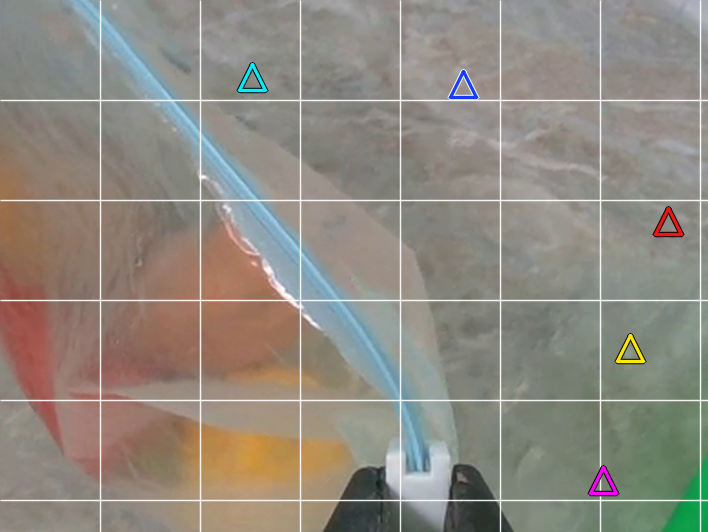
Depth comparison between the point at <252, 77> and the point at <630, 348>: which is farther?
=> Given the point at <252, 77> and the point at <630, 348>, the farther one from the lens is the point at <252, 77>.
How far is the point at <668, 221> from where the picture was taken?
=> Measured from the camera, the point at <668, 221> is 466 millimetres away.
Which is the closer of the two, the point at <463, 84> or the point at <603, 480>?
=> Looking at the point at <463, 84> and the point at <603, 480>, the camera sits closer to the point at <603, 480>.
